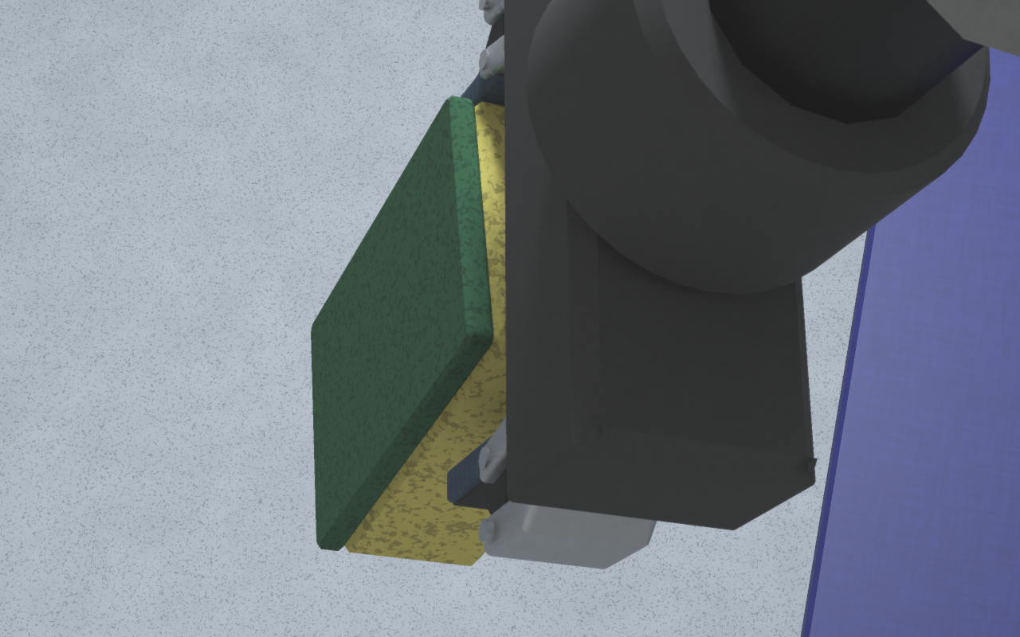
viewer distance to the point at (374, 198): 6 feet
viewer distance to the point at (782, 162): 1 foot
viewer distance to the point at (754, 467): 1 foot
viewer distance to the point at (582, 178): 1 foot
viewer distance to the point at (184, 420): 5 feet
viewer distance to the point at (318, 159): 6 feet
